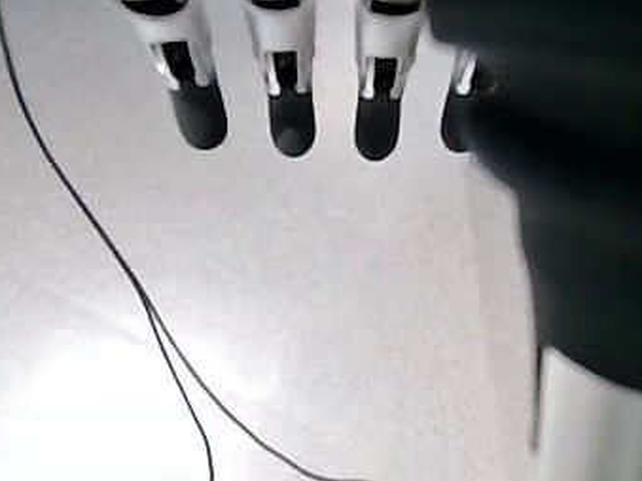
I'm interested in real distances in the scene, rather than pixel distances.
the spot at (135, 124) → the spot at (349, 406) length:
44cm
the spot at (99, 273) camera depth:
69cm
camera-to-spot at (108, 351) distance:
65cm
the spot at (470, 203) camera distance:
70cm
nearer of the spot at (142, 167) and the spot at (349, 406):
the spot at (349, 406)
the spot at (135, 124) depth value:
77cm
